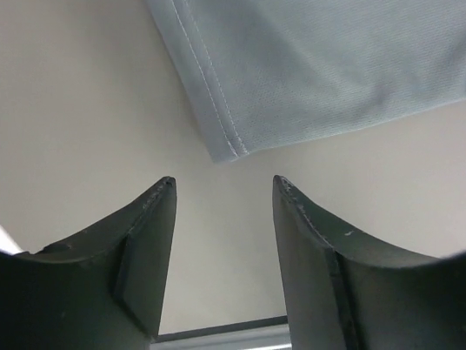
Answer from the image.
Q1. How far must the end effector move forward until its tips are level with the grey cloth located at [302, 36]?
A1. 72 mm

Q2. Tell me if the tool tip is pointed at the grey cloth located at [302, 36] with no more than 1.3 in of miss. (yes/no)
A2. no

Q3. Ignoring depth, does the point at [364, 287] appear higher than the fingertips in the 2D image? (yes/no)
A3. no

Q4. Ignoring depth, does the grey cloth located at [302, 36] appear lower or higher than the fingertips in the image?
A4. higher

